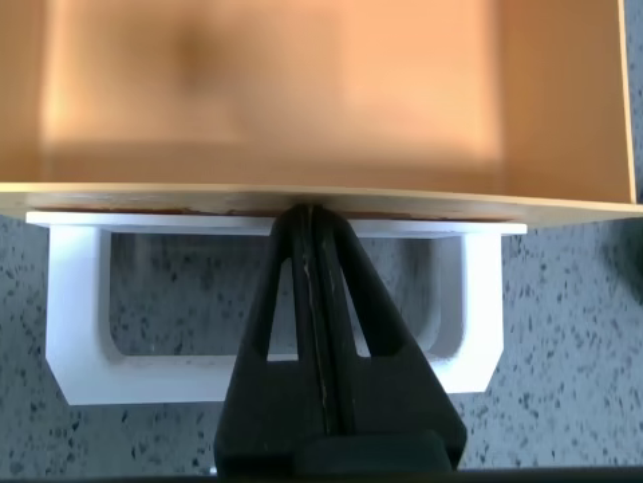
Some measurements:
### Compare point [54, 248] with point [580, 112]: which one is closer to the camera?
Point [54, 248].

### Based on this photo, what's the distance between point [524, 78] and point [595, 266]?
About 10.0 cm.

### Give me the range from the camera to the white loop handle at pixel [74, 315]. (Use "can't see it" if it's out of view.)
About 12.6 cm.

